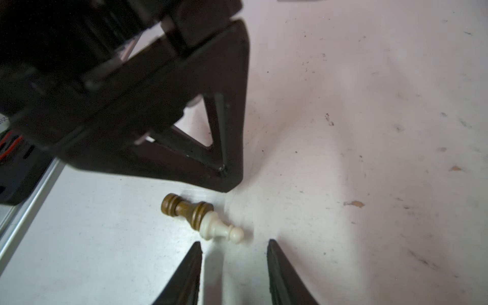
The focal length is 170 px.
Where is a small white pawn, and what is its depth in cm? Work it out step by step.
Position in the image: (214, 228)
Edge pixels: (201, 220), (238, 243)
Span in the image = √((238 − 201)² + (243 − 220)²) = 44 px
Real span ≈ 2.4 cm
Distance from the camera = focal length × real span / span in the image = 170 × 2.4 / 44 = 9.3 cm
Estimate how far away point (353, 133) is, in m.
0.124
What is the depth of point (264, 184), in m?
0.118
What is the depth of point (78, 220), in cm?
12.9
